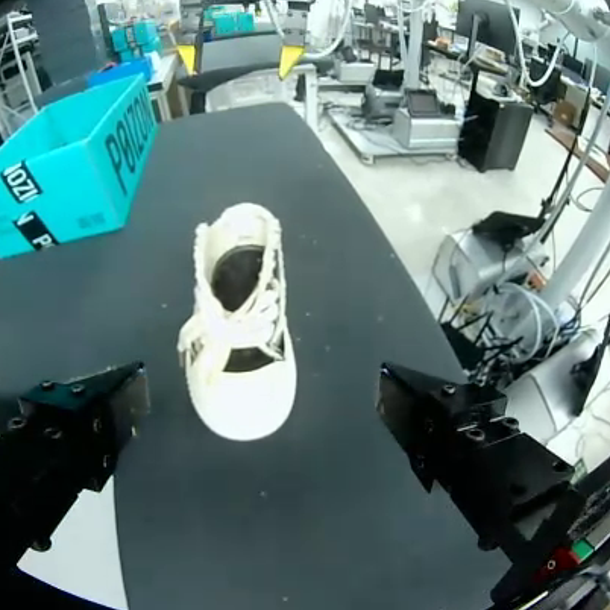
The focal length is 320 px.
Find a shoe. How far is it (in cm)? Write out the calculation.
Position in the image: (240, 325)
Endpoints: (179, 329), (286, 317)
Apparent span = sqrt((286 - 179)**2 + (329 - 317)**2) = 108 px
True span ~ 8.9 cm
Distance from the camera = focal length * true span / apparent span = 320 * 8.9 / 108 = 26.4 cm
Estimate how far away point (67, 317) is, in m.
0.357
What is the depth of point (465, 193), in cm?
165.1
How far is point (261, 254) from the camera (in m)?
0.297
